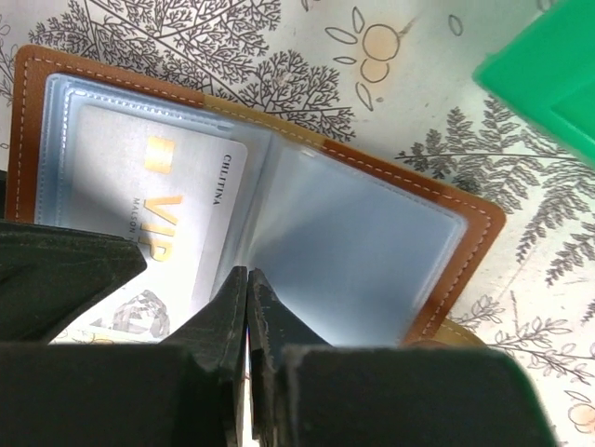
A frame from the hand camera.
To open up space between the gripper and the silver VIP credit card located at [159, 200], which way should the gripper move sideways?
Right
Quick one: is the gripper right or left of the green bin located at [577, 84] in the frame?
Left
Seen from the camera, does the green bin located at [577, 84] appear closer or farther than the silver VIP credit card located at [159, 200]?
Closer
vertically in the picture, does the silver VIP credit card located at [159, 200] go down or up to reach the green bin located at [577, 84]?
Up
